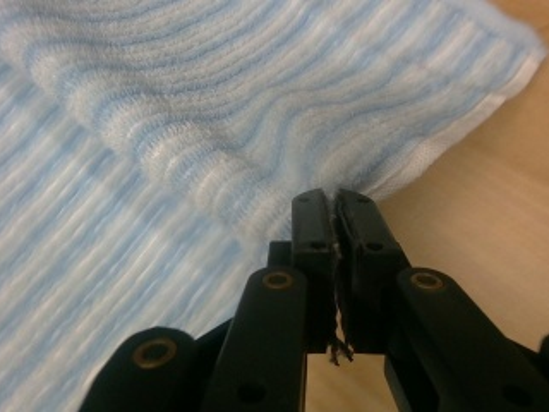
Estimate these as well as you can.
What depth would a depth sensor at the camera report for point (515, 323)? 14.8cm
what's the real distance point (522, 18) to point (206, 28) 15.4cm
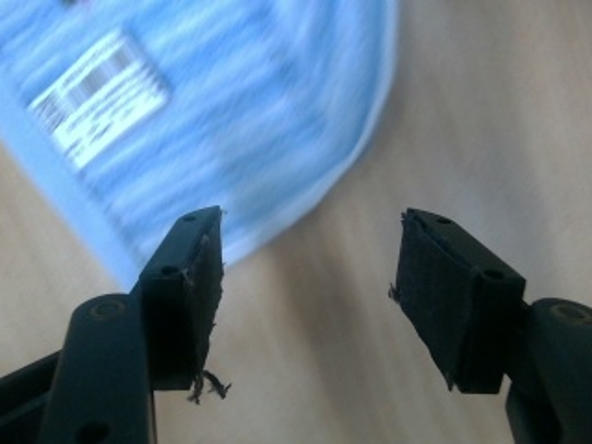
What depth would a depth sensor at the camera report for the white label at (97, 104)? 13.2cm
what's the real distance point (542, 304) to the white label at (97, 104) 13.7cm
